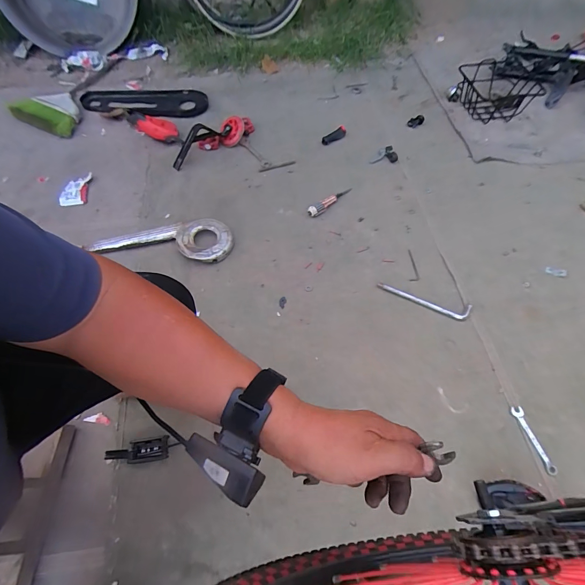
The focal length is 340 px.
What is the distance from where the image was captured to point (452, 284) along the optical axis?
93.6cm

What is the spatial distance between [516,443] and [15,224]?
927 millimetres

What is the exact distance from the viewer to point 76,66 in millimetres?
1567

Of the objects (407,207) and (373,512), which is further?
(407,207)

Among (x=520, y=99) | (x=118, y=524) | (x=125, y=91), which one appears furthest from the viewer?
(x=125, y=91)

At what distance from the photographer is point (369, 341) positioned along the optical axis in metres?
0.864

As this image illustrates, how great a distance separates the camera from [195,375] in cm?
28.8

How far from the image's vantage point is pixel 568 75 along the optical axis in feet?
4.162

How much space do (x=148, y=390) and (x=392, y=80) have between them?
1.503 m

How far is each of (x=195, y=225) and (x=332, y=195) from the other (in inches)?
17.00

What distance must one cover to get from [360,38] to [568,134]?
87.6cm

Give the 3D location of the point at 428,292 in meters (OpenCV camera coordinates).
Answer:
(0.369, 0.001, 0.921)

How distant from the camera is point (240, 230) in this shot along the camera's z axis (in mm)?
1050

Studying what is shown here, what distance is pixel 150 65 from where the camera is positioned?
1.552m

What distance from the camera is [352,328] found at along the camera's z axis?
0.877m

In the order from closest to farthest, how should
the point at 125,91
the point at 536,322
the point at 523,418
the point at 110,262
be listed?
1. the point at 110,262
2. the point at 523,418
3. the point at 536,322
4. the point at 125,91

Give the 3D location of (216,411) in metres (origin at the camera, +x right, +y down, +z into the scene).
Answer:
(-0.066, 0.103, 0.293)

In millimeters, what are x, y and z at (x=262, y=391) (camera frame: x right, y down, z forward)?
(-26, 86, 292)

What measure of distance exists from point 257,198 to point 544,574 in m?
1.060

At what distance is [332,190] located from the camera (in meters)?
1.095

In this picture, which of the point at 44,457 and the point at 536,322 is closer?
the point at 44,457

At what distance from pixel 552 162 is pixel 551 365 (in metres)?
0.764

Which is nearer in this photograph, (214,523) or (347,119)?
(214,523)
